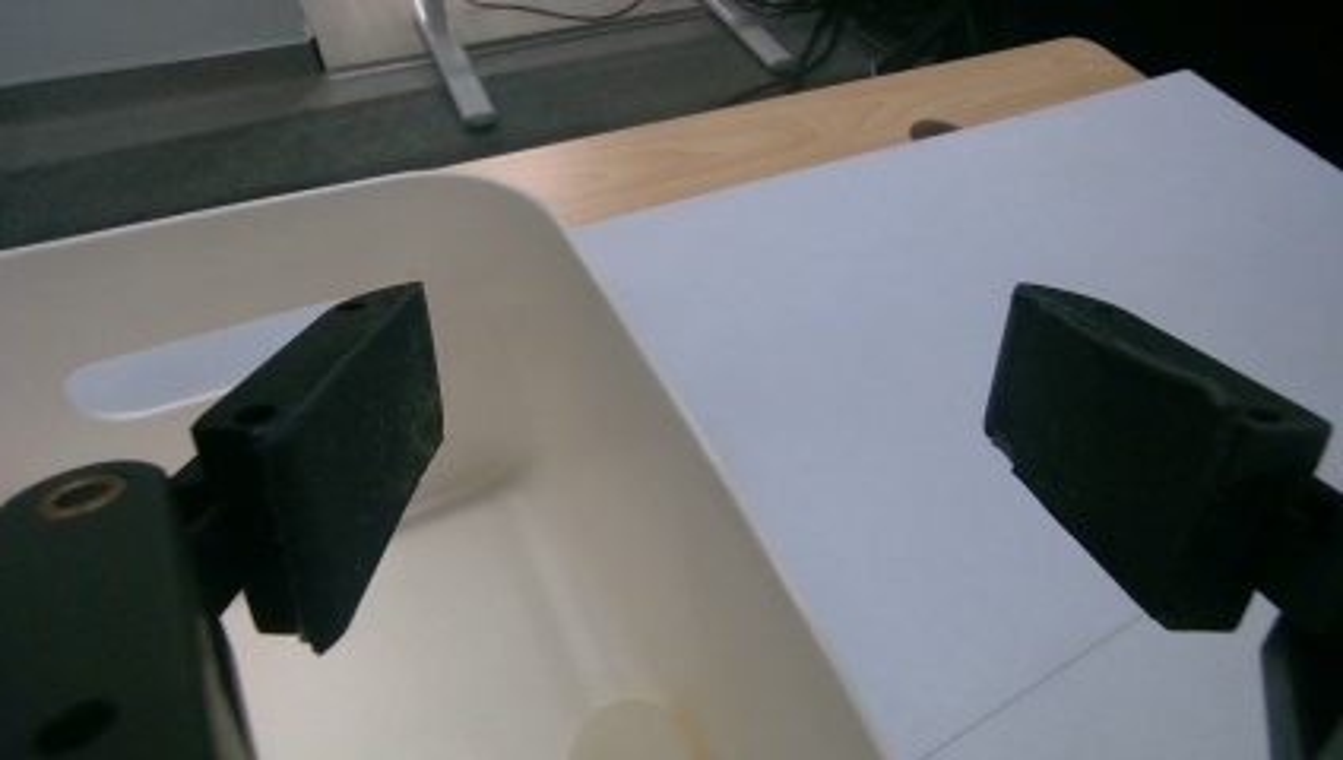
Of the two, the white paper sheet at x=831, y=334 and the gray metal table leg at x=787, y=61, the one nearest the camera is the white paper sheet.
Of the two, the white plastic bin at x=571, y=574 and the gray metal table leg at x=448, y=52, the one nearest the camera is the white plastic bin.
